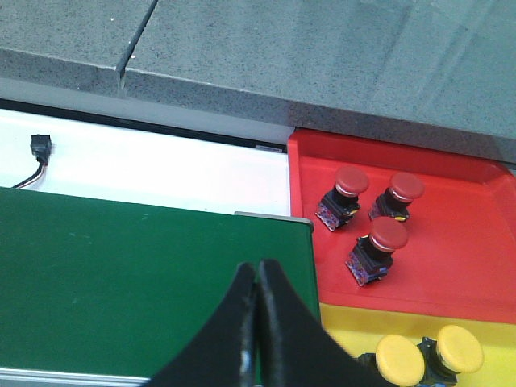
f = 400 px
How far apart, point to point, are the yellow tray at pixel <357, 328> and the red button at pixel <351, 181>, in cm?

14.8

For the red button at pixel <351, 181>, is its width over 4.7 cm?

No.

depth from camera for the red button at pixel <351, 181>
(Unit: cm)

42.8

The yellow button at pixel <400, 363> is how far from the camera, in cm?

30.2

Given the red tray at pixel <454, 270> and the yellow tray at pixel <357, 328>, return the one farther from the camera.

red tray

